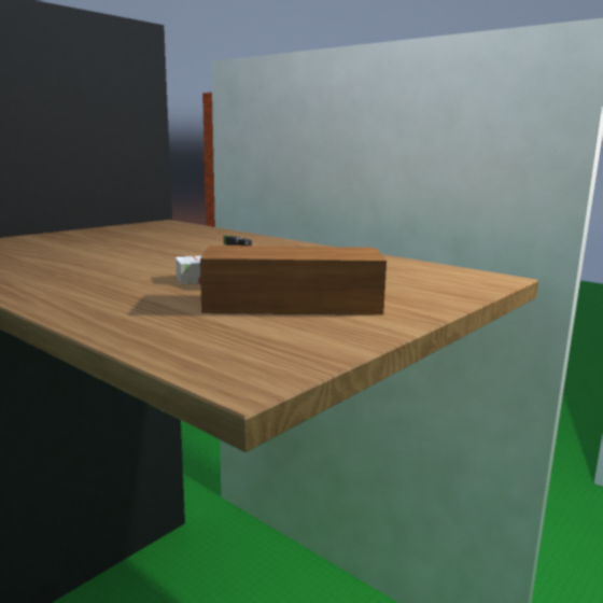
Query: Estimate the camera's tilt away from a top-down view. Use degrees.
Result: 74
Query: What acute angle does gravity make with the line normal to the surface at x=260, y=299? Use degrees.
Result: 90
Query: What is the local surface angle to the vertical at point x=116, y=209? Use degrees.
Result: 0
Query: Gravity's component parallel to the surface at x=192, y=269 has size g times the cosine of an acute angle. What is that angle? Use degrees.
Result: 0
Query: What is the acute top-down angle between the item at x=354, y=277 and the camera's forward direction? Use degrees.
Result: 88
